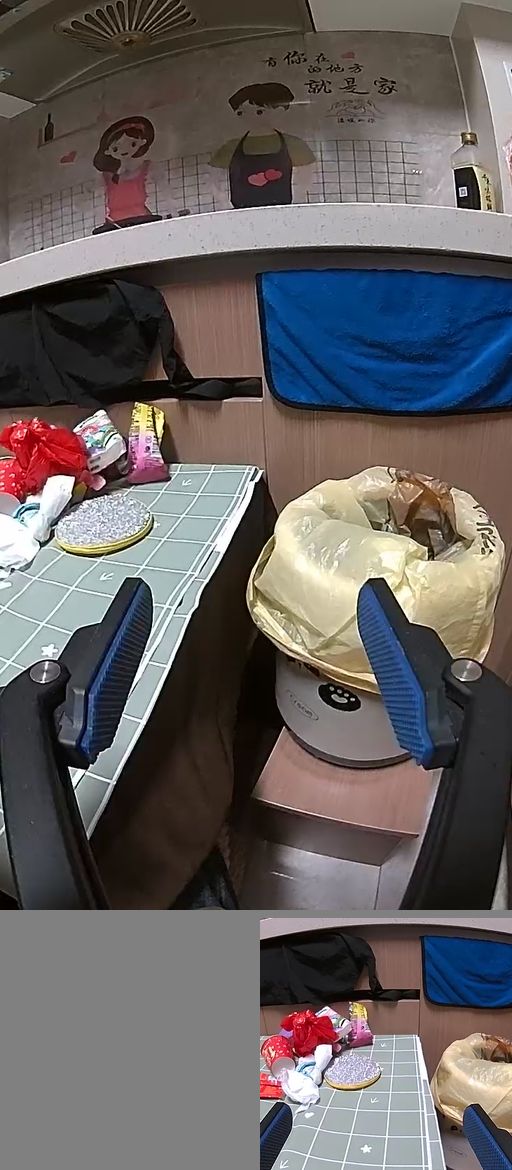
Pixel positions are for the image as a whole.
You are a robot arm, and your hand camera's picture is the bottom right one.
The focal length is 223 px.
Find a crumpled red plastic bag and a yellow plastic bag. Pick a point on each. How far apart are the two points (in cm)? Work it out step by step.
Crumpled red plastic bag: pixel (308, 1030), depth: about 39.6 cm
Yellow plastic bag: pixel (487, 1083), depth: about 36.3 cm
Gap across the image: about 33.8 cm
Depth gap = 39.6 - 36.3 = 3.3 cm
Straight-line distance = sqrt(gap across the image^2 + depth gap^2) = sqrt(33.8^2 + 3.3^2) = 34.0 cm
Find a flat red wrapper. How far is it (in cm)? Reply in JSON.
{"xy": [261, 1089], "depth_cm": 37.0}
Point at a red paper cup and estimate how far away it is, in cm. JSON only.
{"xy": [277, 1052], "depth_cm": 41.2}
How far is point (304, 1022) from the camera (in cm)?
38.3
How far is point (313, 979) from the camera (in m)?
0.532
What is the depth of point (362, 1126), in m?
0.307
